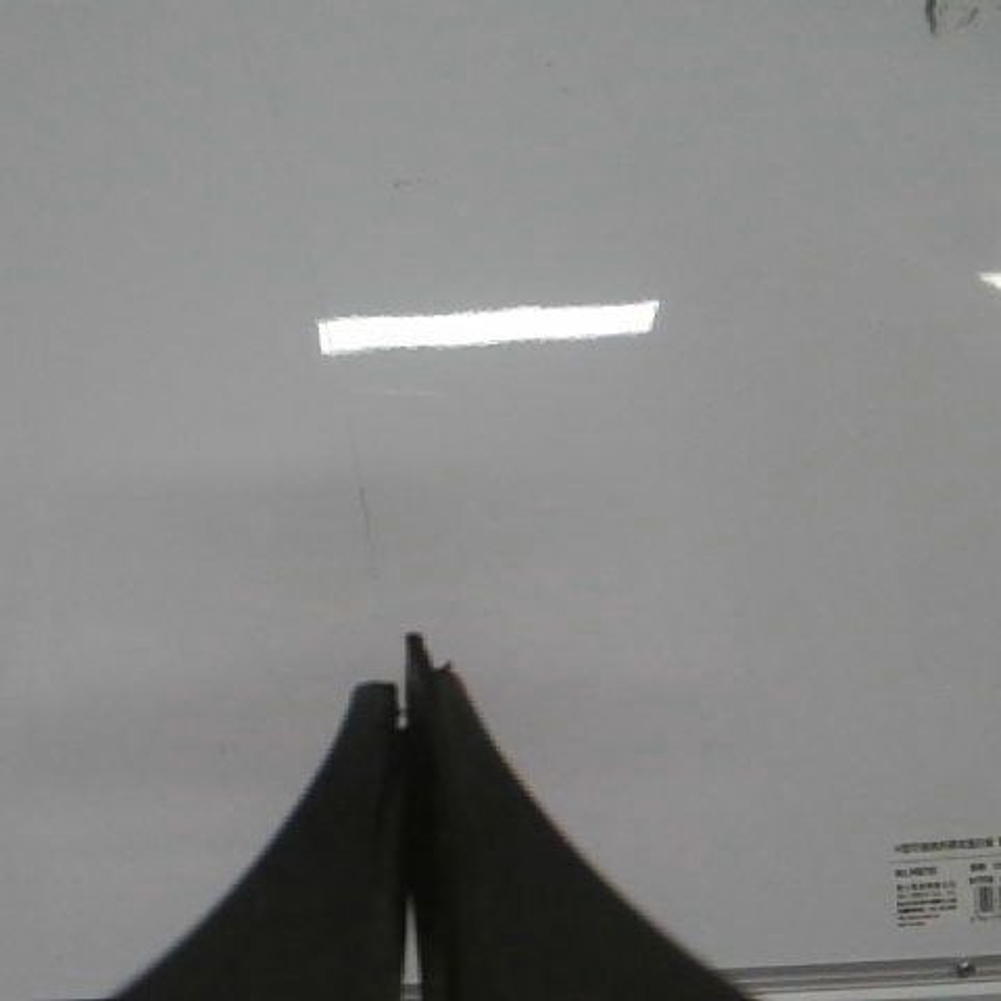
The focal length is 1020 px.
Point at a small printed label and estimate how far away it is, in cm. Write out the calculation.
Location: (995, 876)
Edge pixels: (970, 839), (976, 921)
Size in the image = √((976 − 970)² + (921 − 839)²) = 82 px
Real size ≈ 2.5 cm
Distance from the camera = focal length × real size ÷ size in the image = 1020 × 2.5 ÷ 82 = 31.1 cm
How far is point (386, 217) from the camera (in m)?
0.312
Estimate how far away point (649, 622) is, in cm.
31.7
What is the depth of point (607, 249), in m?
0.310
